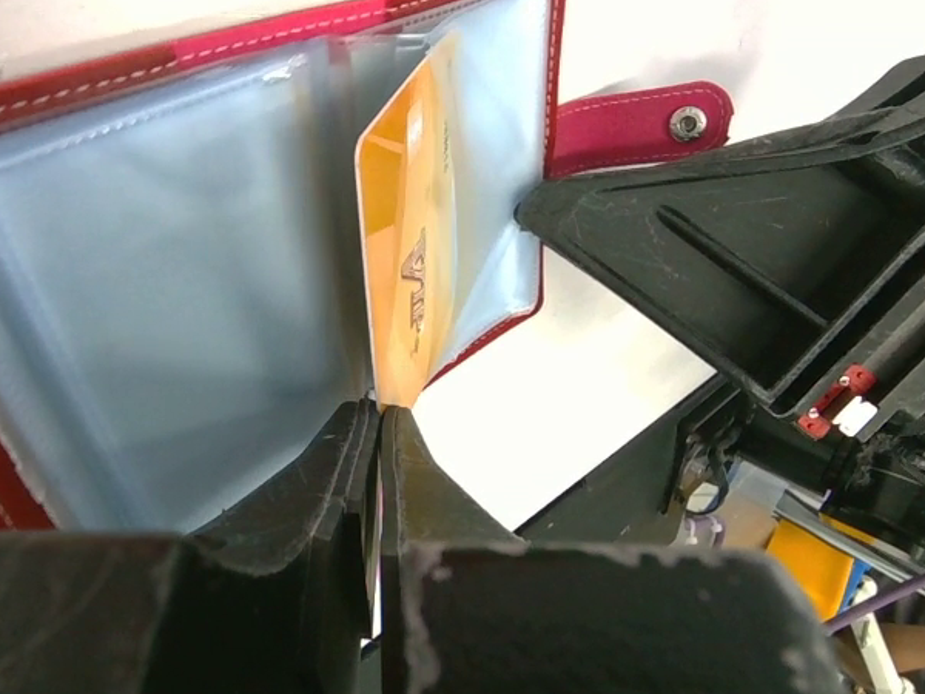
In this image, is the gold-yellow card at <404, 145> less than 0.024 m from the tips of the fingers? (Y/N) N
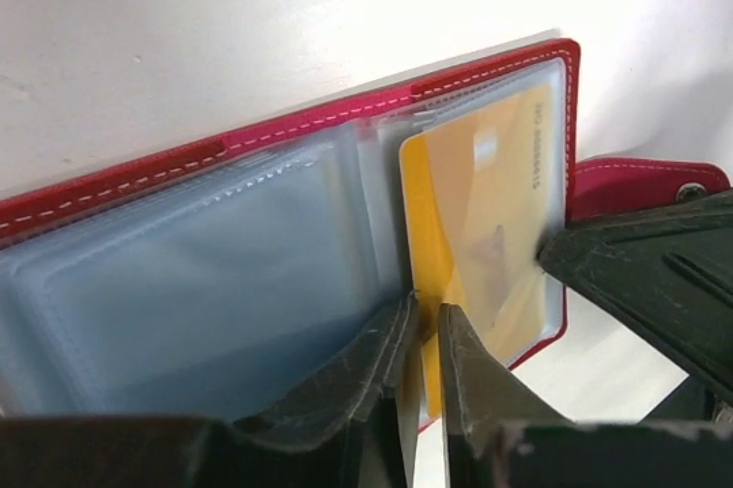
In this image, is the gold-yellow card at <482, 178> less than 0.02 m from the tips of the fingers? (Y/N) N
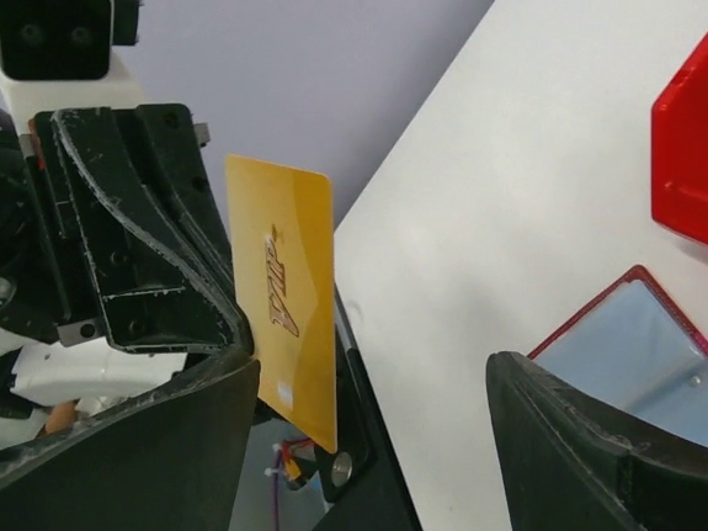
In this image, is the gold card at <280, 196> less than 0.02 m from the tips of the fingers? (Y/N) N
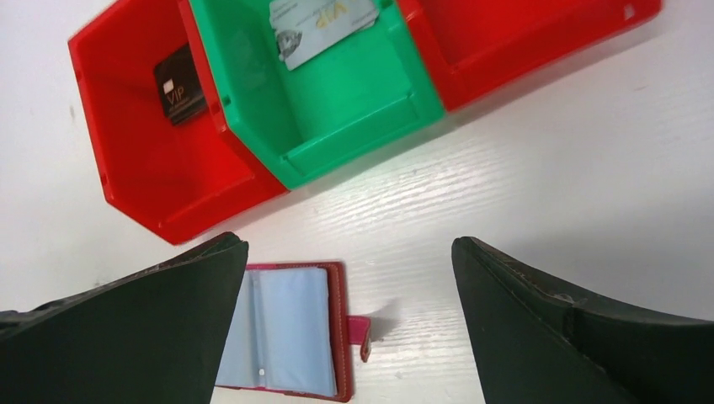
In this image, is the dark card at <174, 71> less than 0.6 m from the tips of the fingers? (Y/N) Y
